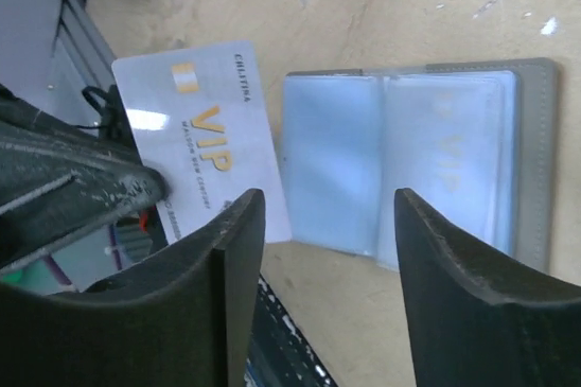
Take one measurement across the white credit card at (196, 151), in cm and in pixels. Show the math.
Real size ≈ 5.2 cm
Edges: (143, 162), (270, 136)
Size in pixels = √((270 − 143)² + (162 − 136)²) = 130 px
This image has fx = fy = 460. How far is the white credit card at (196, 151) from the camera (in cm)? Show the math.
Depth = focal length × real size ÷ size in pixels = 460 × 5.2 ÷ 130 = 18.4 cm
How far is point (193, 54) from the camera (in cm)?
16.3
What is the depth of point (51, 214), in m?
0.183
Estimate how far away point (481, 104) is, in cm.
19.4
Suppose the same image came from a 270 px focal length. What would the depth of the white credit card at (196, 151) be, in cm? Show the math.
Depth = focal length × real size ÷ size in pixels = 270 × 5.2 ÷ 130 = 10.8 cm
